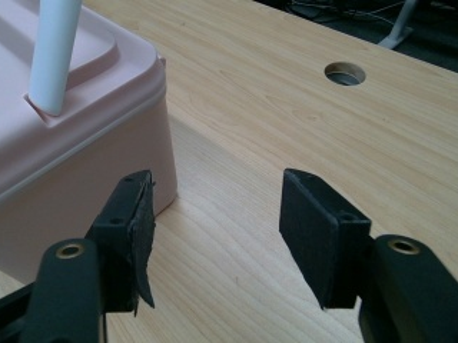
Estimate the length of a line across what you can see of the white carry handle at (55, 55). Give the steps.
Actual size ≈ 1.6 cm
Endpoints: (35, 53), (70, 58)
Size in pixels = √((70 - 35)² + (58 - 53)²) = 35 px
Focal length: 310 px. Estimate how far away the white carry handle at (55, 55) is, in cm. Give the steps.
Depth = focal length · actual size / size in pixels = 310 · 1.6 / 35 = 14.2 cm
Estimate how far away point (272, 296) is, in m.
0.239
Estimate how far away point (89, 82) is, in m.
0.176
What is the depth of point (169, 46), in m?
0.457
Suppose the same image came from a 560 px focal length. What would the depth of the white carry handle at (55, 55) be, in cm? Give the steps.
Depth = focal length · actual size / size in pixels = 560 · 1.6 / 35 = 25.6 cm
